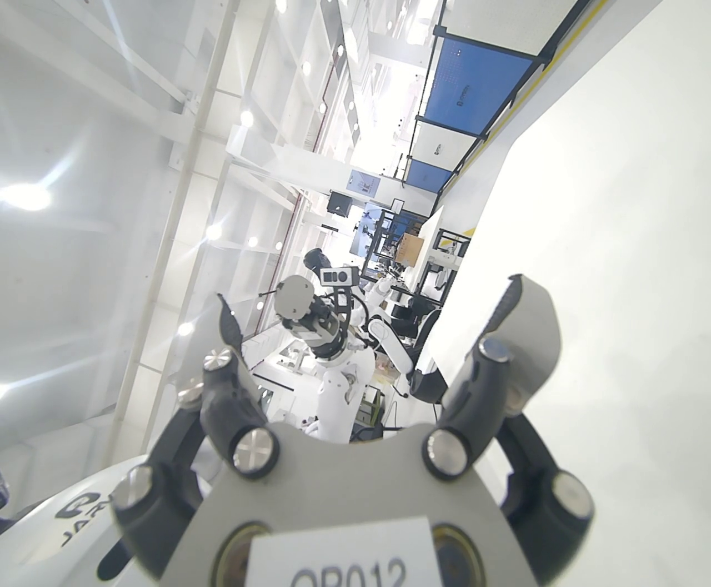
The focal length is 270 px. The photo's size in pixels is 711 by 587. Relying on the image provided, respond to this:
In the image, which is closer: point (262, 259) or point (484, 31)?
point (484, 31)

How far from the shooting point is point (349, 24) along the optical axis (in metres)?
4.070

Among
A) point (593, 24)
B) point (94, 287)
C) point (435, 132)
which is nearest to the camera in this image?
point (593, 24)

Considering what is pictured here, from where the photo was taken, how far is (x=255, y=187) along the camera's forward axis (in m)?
3.995

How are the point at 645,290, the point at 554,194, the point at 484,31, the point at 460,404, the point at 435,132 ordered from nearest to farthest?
the point at 460,404
the point at 645,290
the point at 554,194
the point at 484,31
the point at 435,132

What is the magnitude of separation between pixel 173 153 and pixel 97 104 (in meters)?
0.733

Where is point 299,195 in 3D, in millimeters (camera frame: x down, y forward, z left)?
(-1796, 5321, 1259)

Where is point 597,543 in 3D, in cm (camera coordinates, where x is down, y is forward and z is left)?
(17.7, 16.5, -15.9)

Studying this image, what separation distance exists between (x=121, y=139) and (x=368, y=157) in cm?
405.3

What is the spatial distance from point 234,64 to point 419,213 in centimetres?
344.5

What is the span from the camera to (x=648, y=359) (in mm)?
178

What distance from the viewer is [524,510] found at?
0.062m

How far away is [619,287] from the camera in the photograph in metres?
0.220

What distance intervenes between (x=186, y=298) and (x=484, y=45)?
421.4cm

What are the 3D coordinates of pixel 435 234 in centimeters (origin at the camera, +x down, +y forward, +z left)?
(-31.1, 172.5, -52.8)

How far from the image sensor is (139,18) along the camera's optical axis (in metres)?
2.288

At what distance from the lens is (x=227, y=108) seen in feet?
9.764

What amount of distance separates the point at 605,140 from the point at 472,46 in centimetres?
302.6

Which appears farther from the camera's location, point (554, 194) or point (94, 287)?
point (94, 287)

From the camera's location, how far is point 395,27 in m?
4.400

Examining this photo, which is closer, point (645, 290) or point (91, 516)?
point (645, 290)

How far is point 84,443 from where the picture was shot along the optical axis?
116.12 inches

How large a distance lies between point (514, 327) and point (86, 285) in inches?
151.44
